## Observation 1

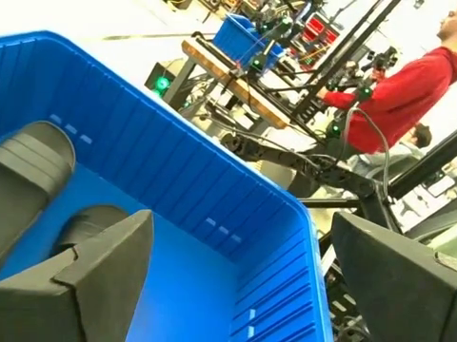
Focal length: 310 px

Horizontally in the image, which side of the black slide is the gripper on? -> right
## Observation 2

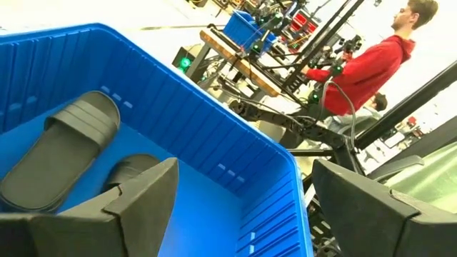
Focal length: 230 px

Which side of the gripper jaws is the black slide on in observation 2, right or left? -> left
